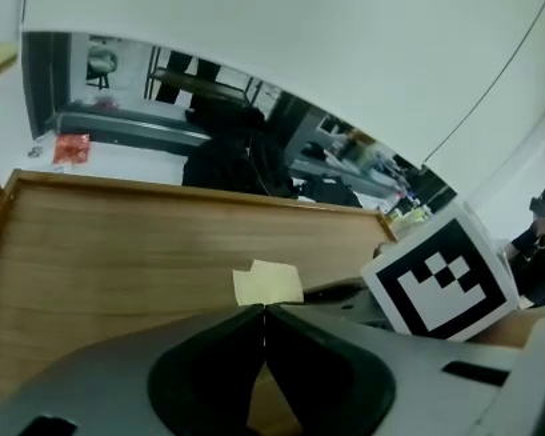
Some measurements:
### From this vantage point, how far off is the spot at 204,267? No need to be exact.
Close to 20 centimeters.

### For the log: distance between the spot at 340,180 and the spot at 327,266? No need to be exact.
Somewhere around 78 centimeters.

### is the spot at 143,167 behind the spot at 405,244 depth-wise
Yes

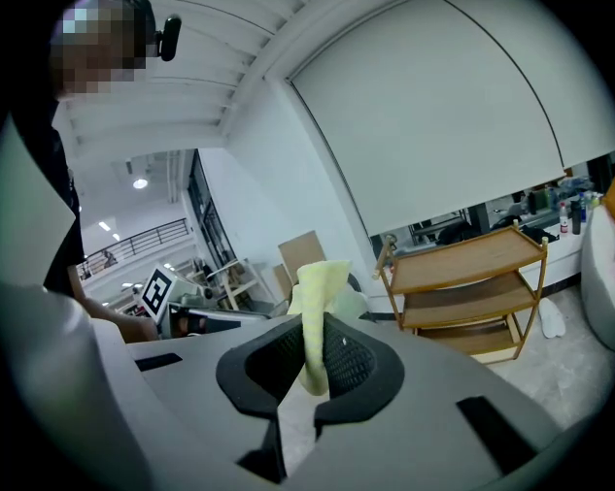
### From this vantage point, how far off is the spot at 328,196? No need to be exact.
Close to 108 centimeters.

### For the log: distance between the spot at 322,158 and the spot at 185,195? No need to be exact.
Somewhere around 627 centimeters.

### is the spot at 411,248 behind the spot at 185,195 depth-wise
No

